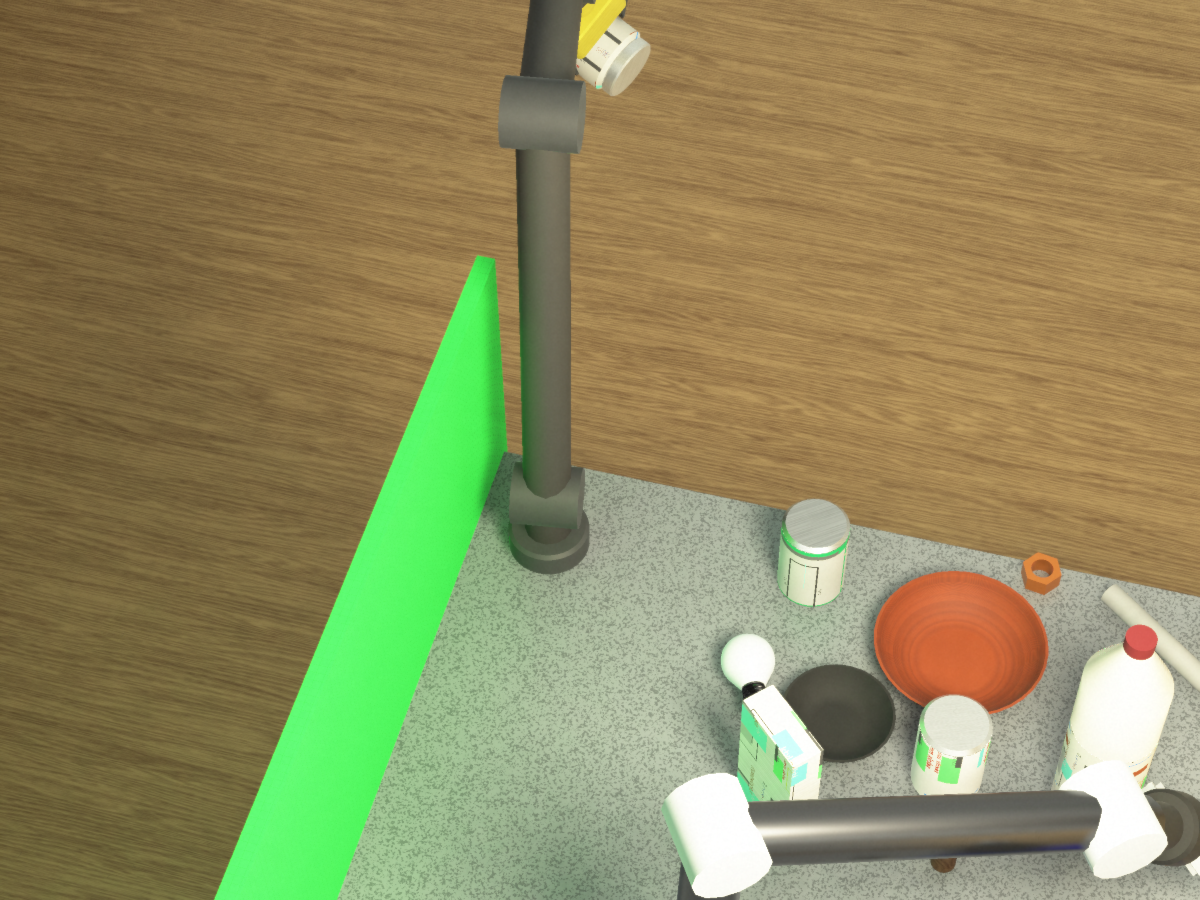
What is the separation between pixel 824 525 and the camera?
2614 millimetres

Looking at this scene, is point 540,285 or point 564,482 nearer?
point 540,285

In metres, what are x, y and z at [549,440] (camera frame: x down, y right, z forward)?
(-0.010, -0.054, 2.572)

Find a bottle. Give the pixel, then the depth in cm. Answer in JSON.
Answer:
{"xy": [1118, 708], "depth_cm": 231.4}

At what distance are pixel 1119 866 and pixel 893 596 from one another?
536mm

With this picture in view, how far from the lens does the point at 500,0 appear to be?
4.612 meters

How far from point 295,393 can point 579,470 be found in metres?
1.460

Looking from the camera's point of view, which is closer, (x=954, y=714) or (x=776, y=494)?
(x=954, y=714)

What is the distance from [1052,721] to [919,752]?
7.44 inches

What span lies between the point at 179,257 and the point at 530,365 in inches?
72.82

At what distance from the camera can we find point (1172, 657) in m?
2.612

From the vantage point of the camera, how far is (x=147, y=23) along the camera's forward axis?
15.032 ft

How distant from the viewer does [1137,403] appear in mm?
3992

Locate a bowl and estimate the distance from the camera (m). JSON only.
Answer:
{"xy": [961, 640], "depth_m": 2.648}

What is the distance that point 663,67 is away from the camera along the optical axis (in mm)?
4494

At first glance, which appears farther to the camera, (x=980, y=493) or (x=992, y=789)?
(x=980, y=493)

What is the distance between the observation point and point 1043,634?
2.608 m

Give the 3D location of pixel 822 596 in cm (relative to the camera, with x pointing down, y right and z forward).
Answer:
(16.1, 24.5, 266.3)

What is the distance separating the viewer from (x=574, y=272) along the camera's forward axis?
13.721ft
